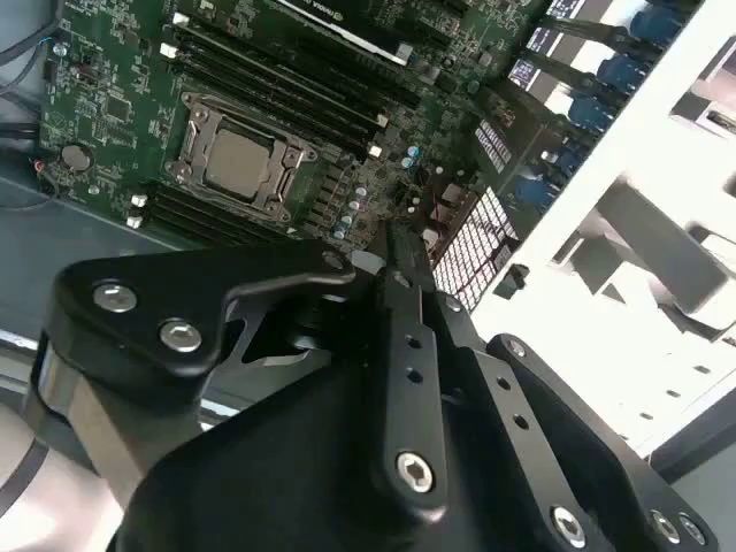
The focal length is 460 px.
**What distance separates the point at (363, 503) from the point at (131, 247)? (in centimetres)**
35.3cm

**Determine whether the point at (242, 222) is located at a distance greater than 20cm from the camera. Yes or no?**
Yes

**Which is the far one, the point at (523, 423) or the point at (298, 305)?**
The point at (298, 305)

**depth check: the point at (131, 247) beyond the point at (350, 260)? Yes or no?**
Yes

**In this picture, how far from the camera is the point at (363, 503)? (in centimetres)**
6.3cm

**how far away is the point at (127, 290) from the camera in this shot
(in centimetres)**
7.7cm

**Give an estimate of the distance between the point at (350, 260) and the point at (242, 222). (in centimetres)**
27.0cm

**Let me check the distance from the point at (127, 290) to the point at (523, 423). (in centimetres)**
7.6cm

